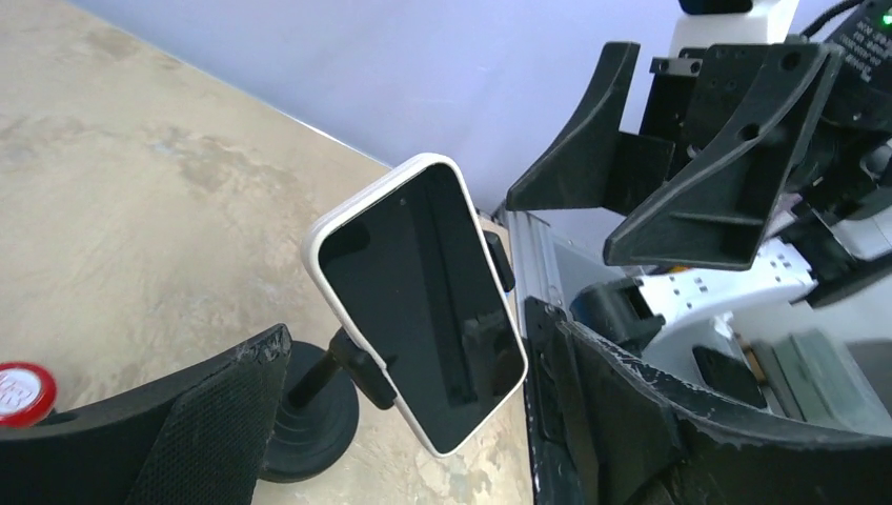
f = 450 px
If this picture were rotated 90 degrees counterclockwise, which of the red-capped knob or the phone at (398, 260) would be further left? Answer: The phone
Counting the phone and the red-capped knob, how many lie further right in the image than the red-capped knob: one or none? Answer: One
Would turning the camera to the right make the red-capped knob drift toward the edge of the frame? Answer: Yes
